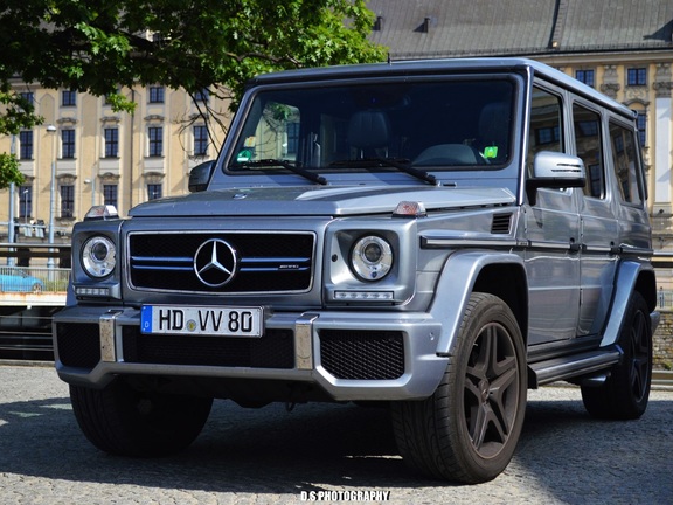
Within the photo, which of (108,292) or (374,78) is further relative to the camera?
(374,78)

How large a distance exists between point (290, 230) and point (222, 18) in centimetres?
1286

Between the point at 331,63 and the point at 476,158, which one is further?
the point at 331,63

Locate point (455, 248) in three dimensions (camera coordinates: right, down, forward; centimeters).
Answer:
(50, -2, 530)

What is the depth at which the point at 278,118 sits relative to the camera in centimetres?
680

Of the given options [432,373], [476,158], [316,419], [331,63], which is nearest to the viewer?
[432,373]

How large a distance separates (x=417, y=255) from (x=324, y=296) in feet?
1.36

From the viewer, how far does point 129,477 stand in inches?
217

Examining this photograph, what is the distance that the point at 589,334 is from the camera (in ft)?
24.2

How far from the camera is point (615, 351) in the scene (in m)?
7.60

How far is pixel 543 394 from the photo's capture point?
10.0 meters

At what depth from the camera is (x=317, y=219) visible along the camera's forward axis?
16.7 ft

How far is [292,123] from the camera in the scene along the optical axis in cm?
669

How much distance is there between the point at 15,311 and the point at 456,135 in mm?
37535

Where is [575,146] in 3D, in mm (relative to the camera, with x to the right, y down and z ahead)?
(1374, -608, 7159)

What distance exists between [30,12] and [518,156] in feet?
36.6

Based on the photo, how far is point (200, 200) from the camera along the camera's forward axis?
18.0 ft

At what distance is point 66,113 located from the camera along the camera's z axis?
261ft

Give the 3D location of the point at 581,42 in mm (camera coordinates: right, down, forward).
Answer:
(13867, -11882, 70535)

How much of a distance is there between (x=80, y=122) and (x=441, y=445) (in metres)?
76.5

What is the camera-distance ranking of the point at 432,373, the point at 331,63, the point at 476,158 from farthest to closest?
1. the point at 331,63
2. the point at 476,158
3. the point at 432,373

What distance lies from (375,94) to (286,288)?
1783 millimetres

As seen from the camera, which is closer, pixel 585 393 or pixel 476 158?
pixel 476 158
